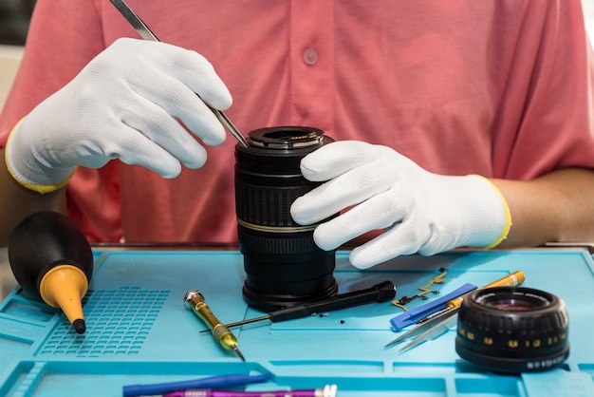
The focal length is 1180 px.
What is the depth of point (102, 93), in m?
0.899
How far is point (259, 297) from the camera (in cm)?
89.4
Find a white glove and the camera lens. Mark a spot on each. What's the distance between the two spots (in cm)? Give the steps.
White glove: pixel (121, 117), depth: about 89.7 cm
Camera lens: pixel (273, 223), depth: about 86.6 cm
Offset across the image: about 14.1 cm
Depth offset = 89.7 - 86.6 = 3.1 cm
Total distance = sqrt(offset across the image^2 + depth offset^2) = sqrt(14.1^2 + 3.1^2) = 14.4 cm
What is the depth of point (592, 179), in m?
1.084
